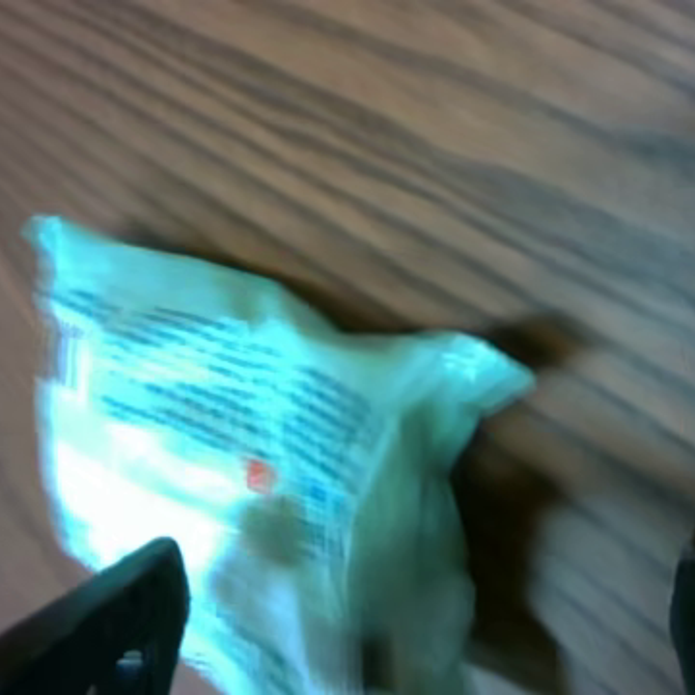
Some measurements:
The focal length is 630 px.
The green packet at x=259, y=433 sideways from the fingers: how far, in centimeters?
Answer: Centering the tool tip on the green packet at x=259, y=433 calls for a sideways translation of 2.7 centimeters to the left.
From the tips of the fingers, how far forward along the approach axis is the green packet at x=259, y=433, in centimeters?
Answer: The forward distance from the fingertips along the tool axis to the green packet at x=259, y=433 is 1.6 centimeters.
